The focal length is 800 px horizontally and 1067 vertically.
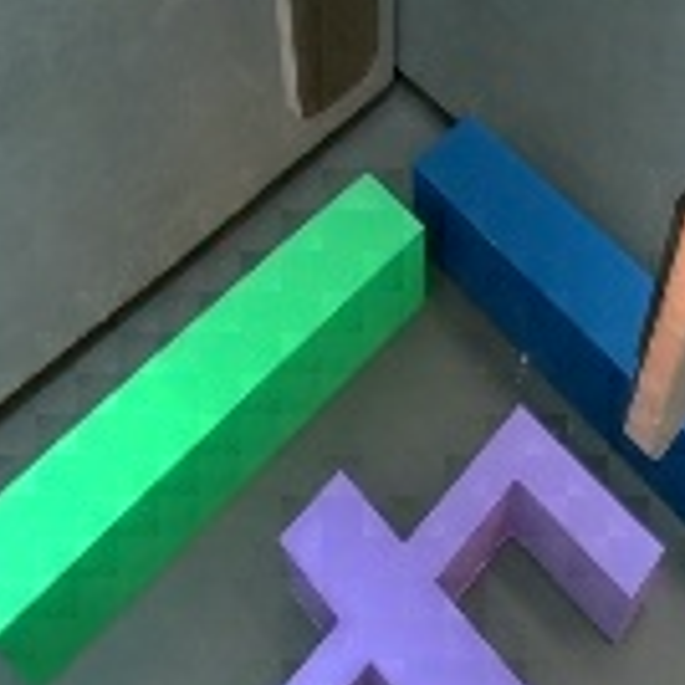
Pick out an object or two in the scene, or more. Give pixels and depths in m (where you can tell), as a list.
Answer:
- purple cross-shaped block [431, 656]: 0.257 m
- blue block [626, 350]
- long matte green bar [191, 421]: 0.303 m

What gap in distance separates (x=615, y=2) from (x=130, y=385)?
229 millimetres

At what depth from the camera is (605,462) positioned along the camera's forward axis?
0.320m

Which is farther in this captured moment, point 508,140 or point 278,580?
point 508,140

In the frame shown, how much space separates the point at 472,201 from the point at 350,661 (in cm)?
16.0

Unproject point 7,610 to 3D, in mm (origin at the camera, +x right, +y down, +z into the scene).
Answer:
(-109, 66, 273)

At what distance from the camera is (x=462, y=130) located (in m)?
0.367

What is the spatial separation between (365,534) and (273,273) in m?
0.096

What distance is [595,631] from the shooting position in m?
0.287

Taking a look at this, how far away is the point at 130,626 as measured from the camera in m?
0.306

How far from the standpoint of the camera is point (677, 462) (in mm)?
292

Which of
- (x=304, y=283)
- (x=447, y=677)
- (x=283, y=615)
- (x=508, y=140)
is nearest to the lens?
(x=447, y=677)

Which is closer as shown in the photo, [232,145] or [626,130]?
[626,130]

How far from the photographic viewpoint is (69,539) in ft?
0.931

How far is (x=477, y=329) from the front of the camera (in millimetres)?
358

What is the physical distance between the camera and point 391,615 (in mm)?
266

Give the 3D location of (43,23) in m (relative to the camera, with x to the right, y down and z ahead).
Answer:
(-0.124, -0.100, 0.352)

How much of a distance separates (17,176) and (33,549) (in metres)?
0.129
